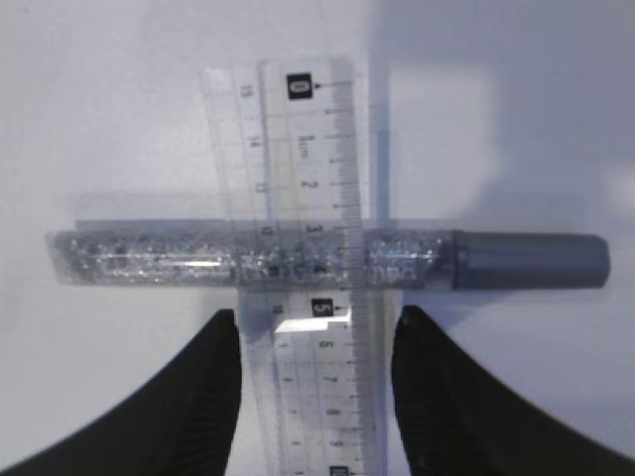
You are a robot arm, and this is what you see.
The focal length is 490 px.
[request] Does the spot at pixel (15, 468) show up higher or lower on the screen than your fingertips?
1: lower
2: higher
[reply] 1
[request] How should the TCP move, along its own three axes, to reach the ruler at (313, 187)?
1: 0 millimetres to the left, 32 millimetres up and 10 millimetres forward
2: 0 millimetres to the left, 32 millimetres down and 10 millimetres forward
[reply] 1
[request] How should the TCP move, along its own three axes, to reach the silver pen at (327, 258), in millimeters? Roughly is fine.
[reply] 3 millimetres to the right, 17 millimetres up and 2 millimetres forward
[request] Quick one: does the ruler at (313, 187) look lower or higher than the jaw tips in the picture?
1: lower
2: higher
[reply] 2
